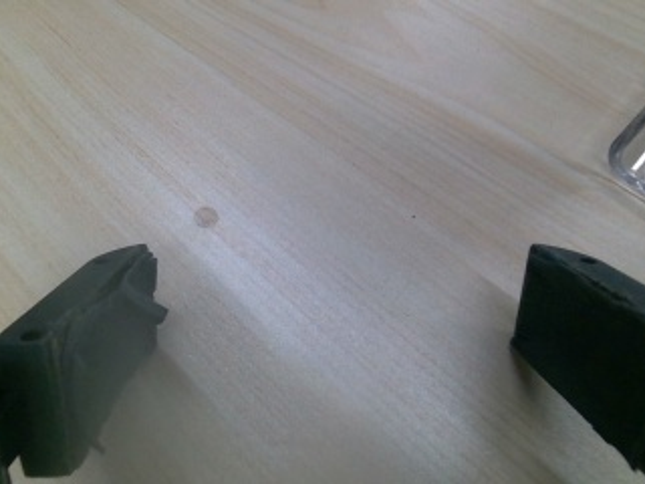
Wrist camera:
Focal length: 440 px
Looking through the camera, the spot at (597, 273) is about 7.6 centimetres away.
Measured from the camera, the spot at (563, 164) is 12.7 centimetres away.
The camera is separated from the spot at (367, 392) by 9.5 centimetres.
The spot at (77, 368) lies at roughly 6.1 centimetres from the camera.
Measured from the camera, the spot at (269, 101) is 13.4 centimetres away.
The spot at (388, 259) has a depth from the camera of 11.0 centimetres.
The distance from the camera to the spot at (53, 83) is 13.6 centimetres.
